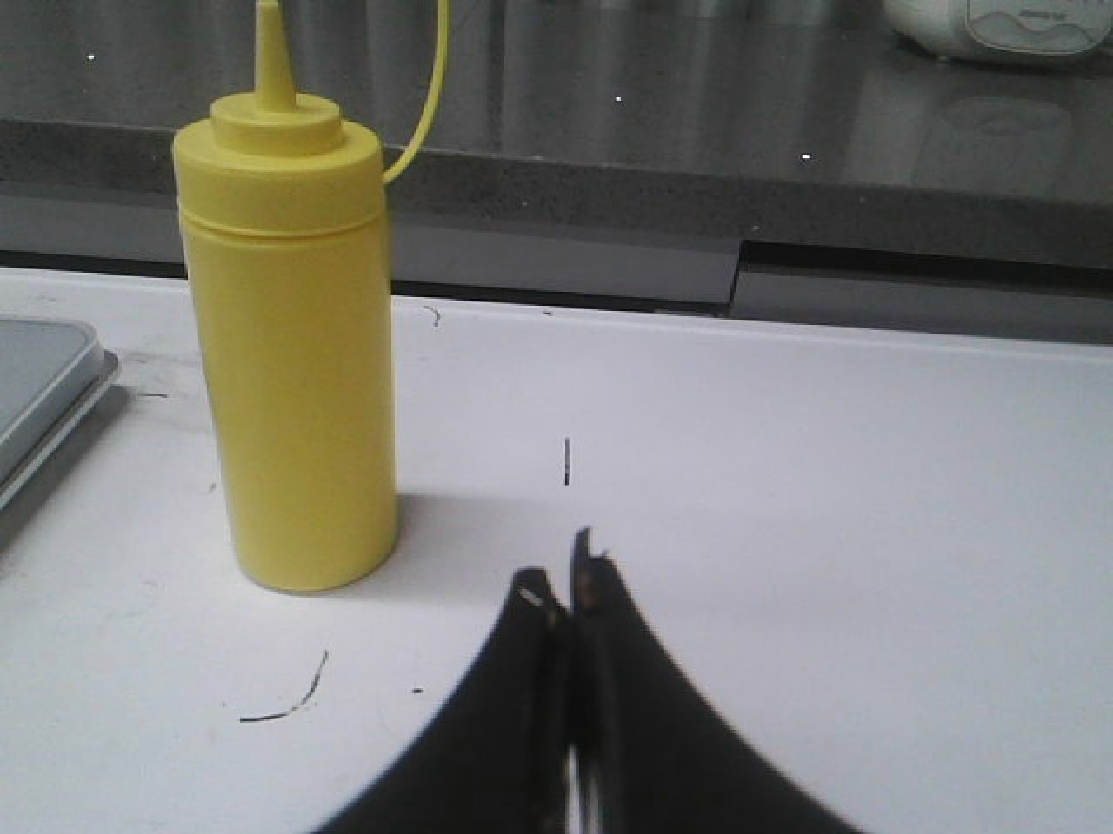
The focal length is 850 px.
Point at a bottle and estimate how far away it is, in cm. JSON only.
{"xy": [298, 339], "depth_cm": 26.5}
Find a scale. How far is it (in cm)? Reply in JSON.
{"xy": [44, 391], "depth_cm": 35.9}
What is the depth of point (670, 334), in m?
0.527
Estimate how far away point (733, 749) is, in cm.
7.1
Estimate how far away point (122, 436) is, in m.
0.397
